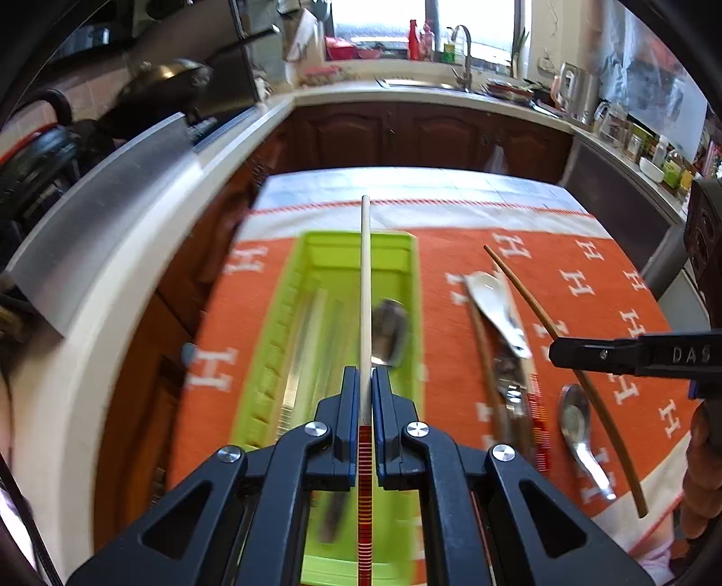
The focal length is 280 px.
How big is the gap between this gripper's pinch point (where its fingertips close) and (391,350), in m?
0.095

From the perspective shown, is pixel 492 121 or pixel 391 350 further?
pixel 492 121

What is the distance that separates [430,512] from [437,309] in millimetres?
233

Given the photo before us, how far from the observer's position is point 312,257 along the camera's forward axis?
30.0 cm

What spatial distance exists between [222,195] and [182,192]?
0.127 metres

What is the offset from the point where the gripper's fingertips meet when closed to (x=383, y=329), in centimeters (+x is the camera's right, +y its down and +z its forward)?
(2.0, -1.6, 9.6)

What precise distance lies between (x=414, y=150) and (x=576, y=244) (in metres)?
0.723

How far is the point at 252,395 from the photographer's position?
176mm

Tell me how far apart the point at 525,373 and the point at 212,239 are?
1.447 ft

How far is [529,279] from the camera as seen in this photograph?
0.965 feet

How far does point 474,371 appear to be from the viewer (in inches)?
8.94

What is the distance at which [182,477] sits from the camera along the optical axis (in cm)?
16.5

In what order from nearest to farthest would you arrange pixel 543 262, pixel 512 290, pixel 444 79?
pixel 512 290 < pixel 543 262 < pixel 444 79

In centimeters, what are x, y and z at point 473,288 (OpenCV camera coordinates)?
(12.0, -1.9, 27.6)

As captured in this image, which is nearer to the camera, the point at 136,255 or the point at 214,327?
the point at 136,255

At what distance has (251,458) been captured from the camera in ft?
0.224

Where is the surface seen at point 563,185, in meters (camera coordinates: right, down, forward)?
(0.864, -0.513, 0.855)

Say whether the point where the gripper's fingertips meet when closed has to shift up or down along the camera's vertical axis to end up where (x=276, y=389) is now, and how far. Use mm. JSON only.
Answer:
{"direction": "down", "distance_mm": 32}

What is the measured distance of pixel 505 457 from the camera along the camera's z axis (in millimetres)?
62

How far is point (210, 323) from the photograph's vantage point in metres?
0.266

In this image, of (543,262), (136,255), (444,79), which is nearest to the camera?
(136,255)

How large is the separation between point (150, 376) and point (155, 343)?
38 millimetres

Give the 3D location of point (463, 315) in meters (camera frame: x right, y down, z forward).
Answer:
(0.104, 0.009, 0.265)

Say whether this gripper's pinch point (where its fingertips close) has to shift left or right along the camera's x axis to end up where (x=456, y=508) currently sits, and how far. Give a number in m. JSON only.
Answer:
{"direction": "right", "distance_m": 0.022}

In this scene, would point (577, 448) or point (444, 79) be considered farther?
point (444, 79)

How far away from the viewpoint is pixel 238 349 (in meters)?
0.246

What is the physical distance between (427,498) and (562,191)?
2.277 ft
